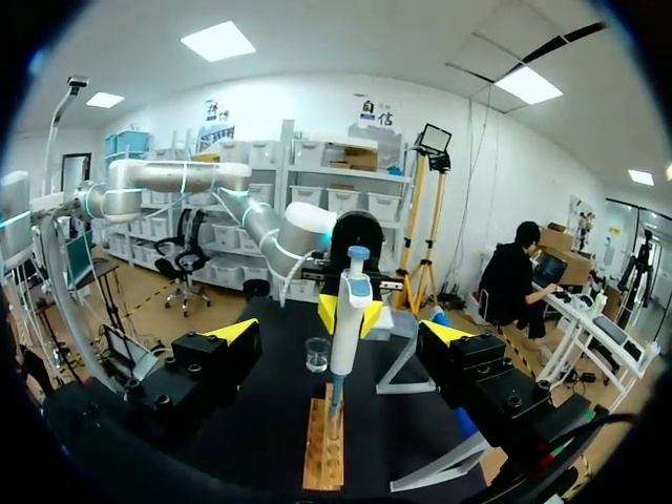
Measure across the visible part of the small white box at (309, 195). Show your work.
Real span ≈ 25.2 cm
Edges: (292, 194), (320, 197)
Span in pixels = √((320 − 292)² + (197 − 194)²) = 28 px
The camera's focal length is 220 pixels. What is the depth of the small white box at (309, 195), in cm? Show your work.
Distance from the camera = focal length × real span / span in pixels = 220 × 25.2 / 28 = 198.0 cm
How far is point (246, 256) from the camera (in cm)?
236.1
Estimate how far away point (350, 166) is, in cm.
187.1
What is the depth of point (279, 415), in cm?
37.9
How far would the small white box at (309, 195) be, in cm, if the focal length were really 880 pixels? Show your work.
Distance from the camera = focal length × real span / span in pixels = 880 × 25.2 / 28 = 792.0 cm
